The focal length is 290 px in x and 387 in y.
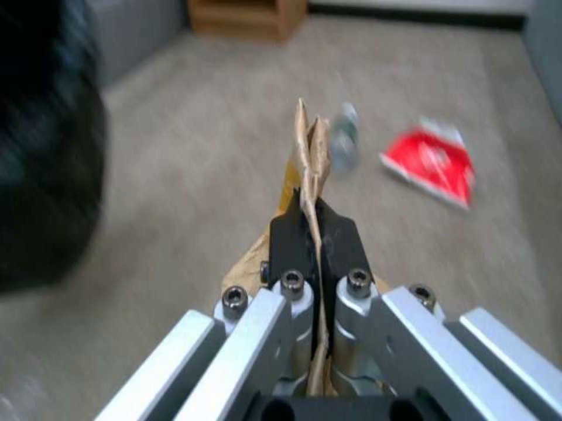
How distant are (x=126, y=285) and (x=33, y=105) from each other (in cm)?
28.4

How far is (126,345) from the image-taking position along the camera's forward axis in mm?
393

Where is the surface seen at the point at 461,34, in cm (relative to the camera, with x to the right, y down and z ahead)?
(68.3, -51.3, 107.9)

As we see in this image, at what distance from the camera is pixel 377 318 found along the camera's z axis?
0.250 feet

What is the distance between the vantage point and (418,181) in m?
0.55

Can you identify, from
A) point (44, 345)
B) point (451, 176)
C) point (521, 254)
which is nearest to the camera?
point (44, 345)

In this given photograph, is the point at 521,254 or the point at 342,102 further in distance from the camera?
the point at 342,102

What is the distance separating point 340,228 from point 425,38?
3.941 feet

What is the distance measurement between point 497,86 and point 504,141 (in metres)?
0.26

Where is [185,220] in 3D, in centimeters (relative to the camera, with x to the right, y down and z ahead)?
(-18.1, 0.9, 53.6)

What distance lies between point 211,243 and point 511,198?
1.831 feet

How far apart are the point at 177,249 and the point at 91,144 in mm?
259

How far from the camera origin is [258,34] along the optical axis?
3.614 ft

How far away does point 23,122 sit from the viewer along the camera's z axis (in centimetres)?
21.2

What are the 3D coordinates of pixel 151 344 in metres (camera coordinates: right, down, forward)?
(-0.178, 0.135, 0.392)

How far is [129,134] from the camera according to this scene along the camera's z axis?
28.85 inches

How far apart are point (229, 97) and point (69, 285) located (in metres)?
0.55

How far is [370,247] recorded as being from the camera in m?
0.48

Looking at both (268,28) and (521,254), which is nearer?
(521,254)

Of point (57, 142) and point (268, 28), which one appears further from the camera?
point (268, 28)

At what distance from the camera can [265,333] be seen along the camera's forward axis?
6.8 centimetres

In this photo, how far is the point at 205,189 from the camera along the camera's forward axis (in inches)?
23.16

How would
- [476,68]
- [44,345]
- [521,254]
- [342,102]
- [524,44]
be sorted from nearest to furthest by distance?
[44,345] → [521,254] → [342,102] → [476,68] → [524,44]
